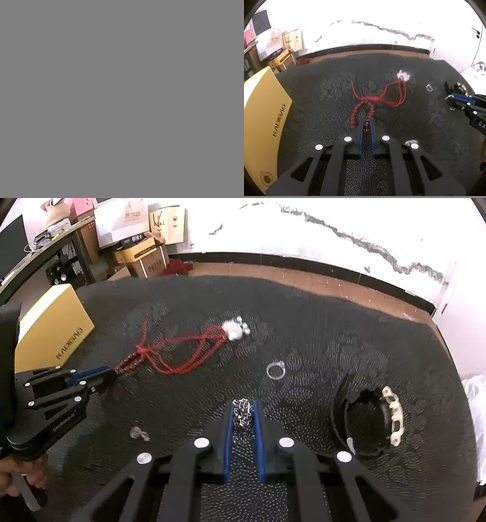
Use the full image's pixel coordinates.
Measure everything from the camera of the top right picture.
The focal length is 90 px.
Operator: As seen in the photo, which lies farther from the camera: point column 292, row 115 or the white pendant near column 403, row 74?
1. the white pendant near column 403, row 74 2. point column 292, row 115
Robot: 1
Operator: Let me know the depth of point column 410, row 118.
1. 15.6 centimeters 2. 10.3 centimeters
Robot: 1
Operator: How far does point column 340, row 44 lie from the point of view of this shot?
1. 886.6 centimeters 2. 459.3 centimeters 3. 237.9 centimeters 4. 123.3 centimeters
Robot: 4
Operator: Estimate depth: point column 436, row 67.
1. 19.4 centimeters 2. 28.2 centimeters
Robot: 2
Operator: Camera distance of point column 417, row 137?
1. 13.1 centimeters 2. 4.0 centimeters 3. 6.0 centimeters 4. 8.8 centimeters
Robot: 1
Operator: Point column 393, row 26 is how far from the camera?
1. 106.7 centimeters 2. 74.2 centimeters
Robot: 1
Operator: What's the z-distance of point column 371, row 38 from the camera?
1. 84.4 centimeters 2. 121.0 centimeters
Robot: 2
